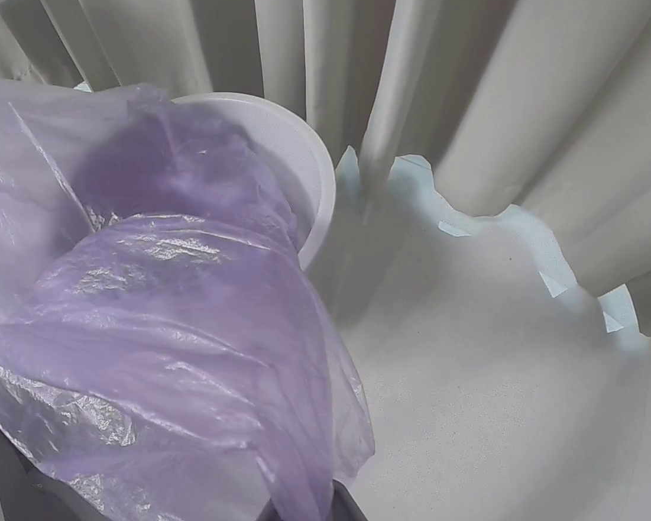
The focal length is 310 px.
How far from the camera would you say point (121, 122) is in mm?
191

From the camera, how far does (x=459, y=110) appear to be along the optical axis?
40.6 centimetres

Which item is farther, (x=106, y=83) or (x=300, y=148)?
(x=106, y=83)

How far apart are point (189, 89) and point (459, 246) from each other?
0.557 metres

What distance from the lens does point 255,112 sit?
260 mm

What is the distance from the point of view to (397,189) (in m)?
0.557

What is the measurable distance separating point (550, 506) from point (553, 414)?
0.477ft

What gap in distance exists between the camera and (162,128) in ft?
0.674

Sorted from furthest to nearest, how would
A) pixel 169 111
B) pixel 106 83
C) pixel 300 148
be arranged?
pixel 106 83 > pixel 300 148 > pixel 169 111

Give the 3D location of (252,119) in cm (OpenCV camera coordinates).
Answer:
(-6.4, -12.9, 26.8)

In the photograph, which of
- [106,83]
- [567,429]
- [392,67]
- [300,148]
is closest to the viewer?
[300,148]

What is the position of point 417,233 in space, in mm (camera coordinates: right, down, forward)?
(156, -48, 517)

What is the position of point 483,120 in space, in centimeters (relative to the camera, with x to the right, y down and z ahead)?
(20.5, -18.9, 36.8)

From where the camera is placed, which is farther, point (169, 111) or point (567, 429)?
point (567, 429)

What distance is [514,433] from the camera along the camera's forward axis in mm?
360

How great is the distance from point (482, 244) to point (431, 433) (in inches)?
13.18

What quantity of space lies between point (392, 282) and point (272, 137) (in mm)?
287

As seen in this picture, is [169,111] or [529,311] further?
[529,311]

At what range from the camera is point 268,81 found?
372mm

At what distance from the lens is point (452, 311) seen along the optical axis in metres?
0.450

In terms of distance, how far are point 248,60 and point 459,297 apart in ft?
1.550

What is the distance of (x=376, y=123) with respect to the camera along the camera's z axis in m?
0.379

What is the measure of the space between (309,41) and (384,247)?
31.2 centimetres
